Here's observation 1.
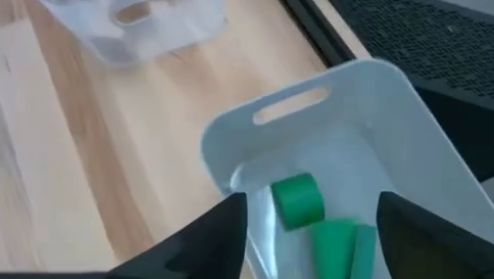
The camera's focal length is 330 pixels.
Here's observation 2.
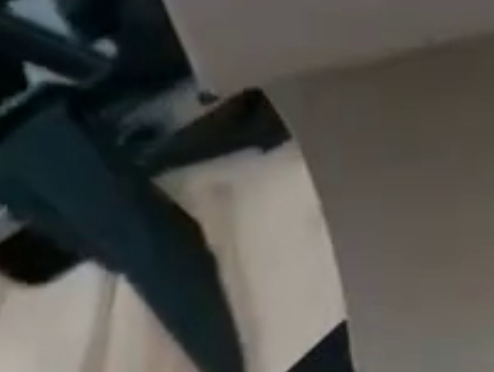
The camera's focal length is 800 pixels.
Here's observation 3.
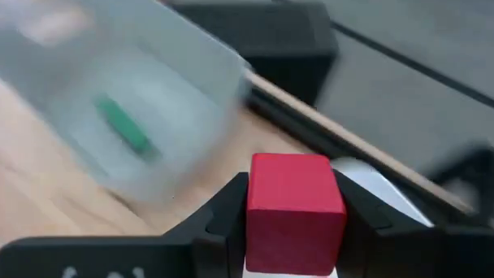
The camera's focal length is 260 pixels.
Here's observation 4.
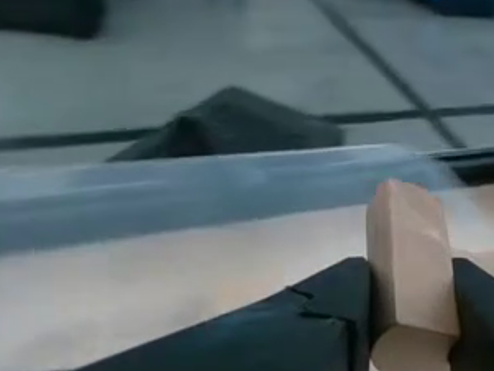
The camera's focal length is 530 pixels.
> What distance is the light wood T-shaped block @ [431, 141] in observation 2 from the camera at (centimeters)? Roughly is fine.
8 cm
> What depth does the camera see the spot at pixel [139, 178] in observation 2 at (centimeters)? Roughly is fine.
20 cm
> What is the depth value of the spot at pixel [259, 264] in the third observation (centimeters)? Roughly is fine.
8 cm
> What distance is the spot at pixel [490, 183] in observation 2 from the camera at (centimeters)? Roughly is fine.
8 cm
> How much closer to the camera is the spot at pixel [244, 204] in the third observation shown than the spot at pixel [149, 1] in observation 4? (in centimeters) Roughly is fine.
273 cm
